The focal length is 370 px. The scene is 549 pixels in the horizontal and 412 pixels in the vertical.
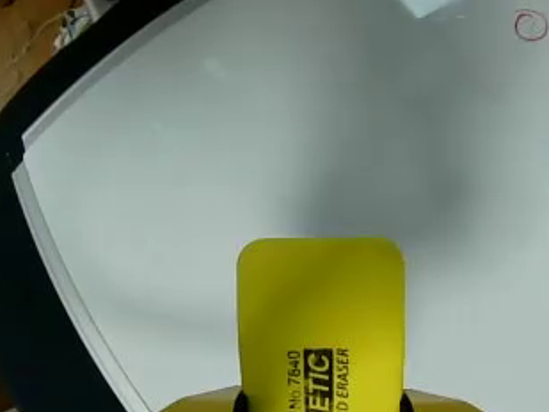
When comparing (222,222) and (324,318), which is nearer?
(324,318)

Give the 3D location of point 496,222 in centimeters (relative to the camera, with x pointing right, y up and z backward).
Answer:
(13.1, -0.8, -19.4)

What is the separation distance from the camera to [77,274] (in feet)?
0.76

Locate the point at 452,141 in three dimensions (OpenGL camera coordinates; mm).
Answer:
(105, 40, -204)

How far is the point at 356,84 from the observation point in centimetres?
21.7

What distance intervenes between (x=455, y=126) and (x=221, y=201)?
148mm

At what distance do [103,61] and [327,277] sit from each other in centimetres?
24.9

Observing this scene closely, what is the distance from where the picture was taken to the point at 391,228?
204mm

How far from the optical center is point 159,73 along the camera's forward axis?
24.0 centimetres

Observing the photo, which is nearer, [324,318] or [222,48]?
[324,318]

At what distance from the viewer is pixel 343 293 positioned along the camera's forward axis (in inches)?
3.69

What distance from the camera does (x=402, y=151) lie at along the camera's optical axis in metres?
0.21

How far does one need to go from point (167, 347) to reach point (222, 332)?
0.04 meters

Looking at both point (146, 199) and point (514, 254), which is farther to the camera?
point (146, 199)

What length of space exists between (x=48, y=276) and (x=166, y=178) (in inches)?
4.72

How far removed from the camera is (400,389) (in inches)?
3.35

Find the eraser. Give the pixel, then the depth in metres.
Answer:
[320,329], 0.092 metres

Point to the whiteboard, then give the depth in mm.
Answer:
(331, 98), 219 mm

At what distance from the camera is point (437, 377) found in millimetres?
189
